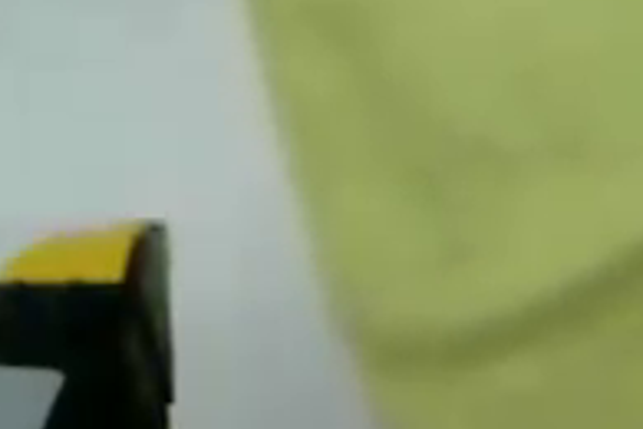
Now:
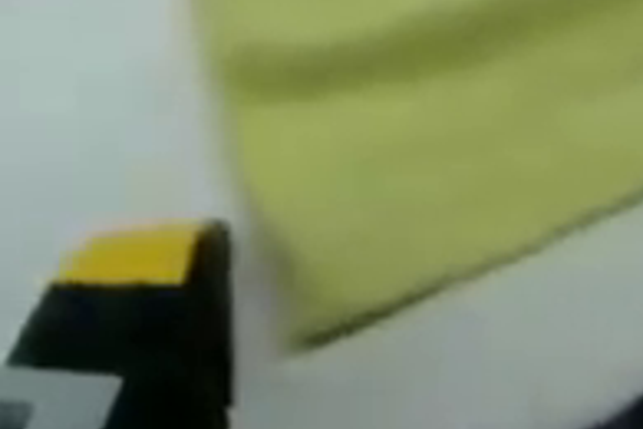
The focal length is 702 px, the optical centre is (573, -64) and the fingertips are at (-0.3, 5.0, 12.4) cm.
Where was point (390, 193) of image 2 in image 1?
out of view
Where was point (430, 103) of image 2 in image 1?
[555, 360]
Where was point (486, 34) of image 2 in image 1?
[600, 293]
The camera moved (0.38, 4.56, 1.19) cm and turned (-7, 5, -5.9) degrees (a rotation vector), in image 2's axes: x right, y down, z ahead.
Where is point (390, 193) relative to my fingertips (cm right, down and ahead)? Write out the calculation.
In image 1: out of view, so can't triangulate
Estimated depth ~ 13.3 cm
Right of the camera ~ -3.7 cm
Down from the camera ~ 5.2 cm
From the fingertips = (right, down, depth) - fingertips = (-3.7, 5.2, 13.3) - (-0.3, 5.0, 12.4) = (-3.4, 0.2, 0.9) cm
Would the fingertips close on that exact spot? maybe
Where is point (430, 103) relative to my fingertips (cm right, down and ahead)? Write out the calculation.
In image 1: (555, 360)
Lens distortion: too large to triangulate
Estimated depth ~ 14.5 cm
Right of the camera ~ -3.1 cm
Down from the camera ~ 3.6 cm
From the fingertips = (right, down, depth) - fingertips = (-3.1, 3.6, 14.5) - (-0.3, 5.0, 12.4) = (-2.8, -1.4, 2.1) cm
Would the fingertips close on that exact spot? no
